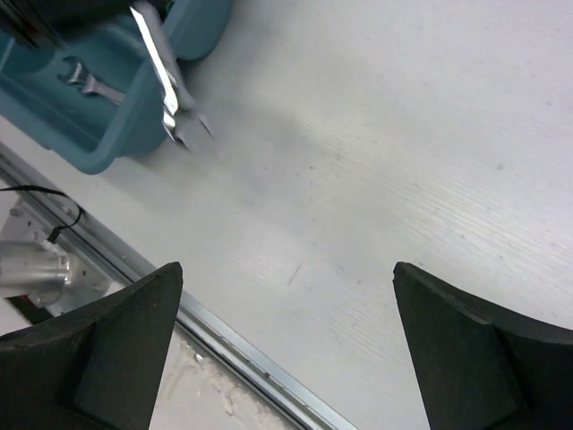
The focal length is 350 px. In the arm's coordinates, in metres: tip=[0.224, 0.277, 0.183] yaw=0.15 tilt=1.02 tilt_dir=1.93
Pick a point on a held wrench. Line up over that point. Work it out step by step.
Held wrench: pixel (166, 81)
Spot straight below the gripper: (357, 269)
Gap right in the picture ~ -0.083 m
Gap up in the picture ~ 0.114 m
Picture right, in the arm's axes = (cos(yaw), sin(yaw)) = (cos(0.15), sin(0.15)) = (0.989, 0.149)
Picture up, in the arm's axes = (-sin(yaw), cos(yaw)) = (-0.149, 0.989)
Move = gap right * picture right + gap up * picture up = -0.083 * (0.989, 0.149) + 0.114 * (-0.149, 0.989) = (-0.099, 0.100) m
New position = tip + move = (0.224, 0.277) + (-0.099, 0.100) = (0.125, 0.377) m
Distance to move = sqrt((-0.099)**2 + 0.100**2) = 0.141 m
Lined up before the move (within 0.02 m)? 0.141 >= 0.02, so no
